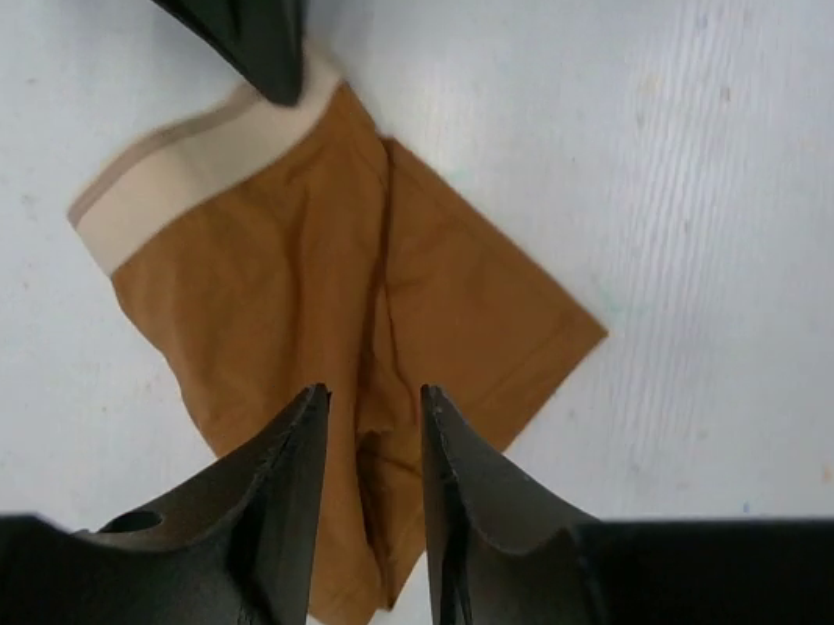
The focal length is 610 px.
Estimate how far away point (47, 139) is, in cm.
30.6
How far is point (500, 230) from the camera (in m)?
0.273
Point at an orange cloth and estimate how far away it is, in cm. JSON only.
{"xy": [280, 247], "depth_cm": 27.4}
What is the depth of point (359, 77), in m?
0.280
